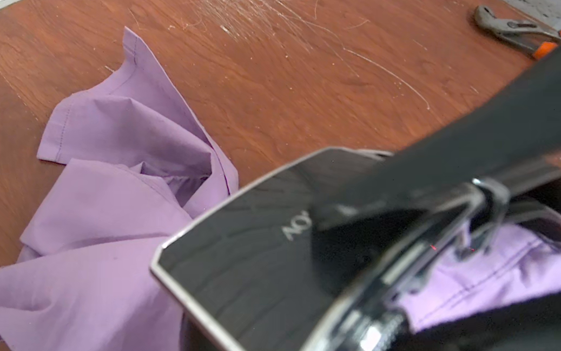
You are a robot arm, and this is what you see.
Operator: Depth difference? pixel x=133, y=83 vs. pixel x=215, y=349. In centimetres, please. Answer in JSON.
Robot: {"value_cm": 28.4}
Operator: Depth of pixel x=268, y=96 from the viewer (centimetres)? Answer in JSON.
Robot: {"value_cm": 41.0}
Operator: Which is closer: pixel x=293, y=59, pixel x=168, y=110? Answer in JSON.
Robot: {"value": "pixel x=168, y=110"}
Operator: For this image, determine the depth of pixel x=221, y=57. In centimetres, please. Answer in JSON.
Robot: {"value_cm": 42.3}
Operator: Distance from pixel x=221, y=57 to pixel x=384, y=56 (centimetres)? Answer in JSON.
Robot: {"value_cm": 20.3}
